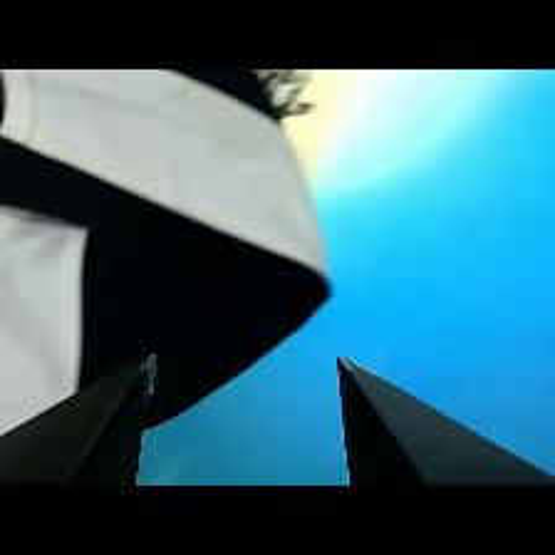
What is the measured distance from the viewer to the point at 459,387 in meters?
0.270

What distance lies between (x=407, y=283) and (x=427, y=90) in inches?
3.57

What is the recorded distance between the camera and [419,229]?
0.270 metres

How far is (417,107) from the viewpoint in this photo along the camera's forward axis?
268mm

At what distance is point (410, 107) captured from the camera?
0.881 ft

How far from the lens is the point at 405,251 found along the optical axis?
273 millimetres

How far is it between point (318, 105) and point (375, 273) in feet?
0.285

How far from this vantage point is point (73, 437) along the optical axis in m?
0.076

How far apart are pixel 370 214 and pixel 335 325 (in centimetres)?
5.7

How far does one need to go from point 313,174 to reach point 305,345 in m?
0.085

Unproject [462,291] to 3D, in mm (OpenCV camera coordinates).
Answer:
(104, -8, 267)

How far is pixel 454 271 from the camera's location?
0.267 meters

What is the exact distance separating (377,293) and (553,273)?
7.7cm

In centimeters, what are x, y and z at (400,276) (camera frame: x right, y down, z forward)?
(7.7, -1.5, 27.4)

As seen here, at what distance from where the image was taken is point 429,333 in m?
0.272

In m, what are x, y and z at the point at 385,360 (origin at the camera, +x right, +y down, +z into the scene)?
(0.070, 0.026, 0.278)

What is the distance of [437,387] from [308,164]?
0.411 feet

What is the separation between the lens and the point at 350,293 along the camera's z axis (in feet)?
0.919
